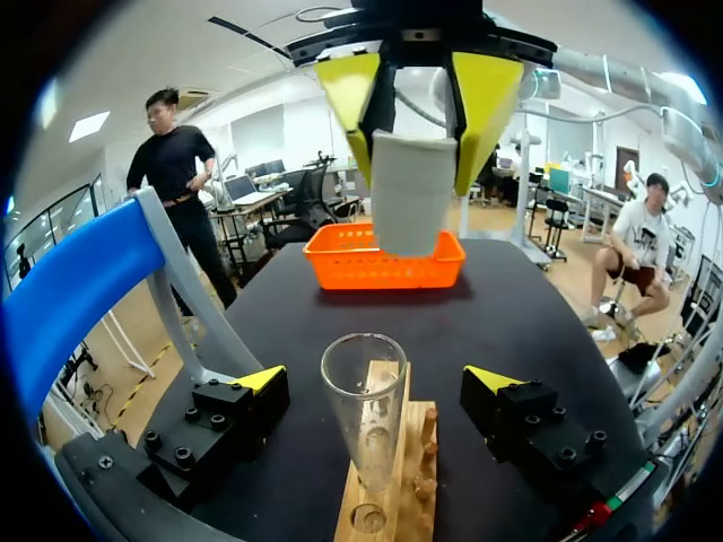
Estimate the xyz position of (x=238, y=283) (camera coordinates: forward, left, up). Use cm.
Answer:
(206.7, 130.0, -1.5)

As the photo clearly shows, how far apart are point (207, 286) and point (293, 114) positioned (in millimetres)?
4350

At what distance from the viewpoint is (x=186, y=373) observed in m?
0.280

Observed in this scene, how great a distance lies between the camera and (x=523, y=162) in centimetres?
171.1

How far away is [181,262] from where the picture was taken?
157 mm

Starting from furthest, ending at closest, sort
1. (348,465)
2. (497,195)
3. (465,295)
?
(497,195) > (465,295) > (348,465)

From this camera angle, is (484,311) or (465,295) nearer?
(484,311)

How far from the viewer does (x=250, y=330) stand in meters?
0.373

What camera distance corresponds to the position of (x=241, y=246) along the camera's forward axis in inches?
71.47

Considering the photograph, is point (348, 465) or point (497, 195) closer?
point (348, 465)

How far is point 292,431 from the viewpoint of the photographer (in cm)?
22.1

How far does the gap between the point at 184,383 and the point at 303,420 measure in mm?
216

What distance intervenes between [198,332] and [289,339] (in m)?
1.732

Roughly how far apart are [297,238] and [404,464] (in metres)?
1.618

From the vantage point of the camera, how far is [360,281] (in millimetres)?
447

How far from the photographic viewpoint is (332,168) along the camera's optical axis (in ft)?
12.751

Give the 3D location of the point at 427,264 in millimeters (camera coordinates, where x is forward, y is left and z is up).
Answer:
(409, -94, 31)
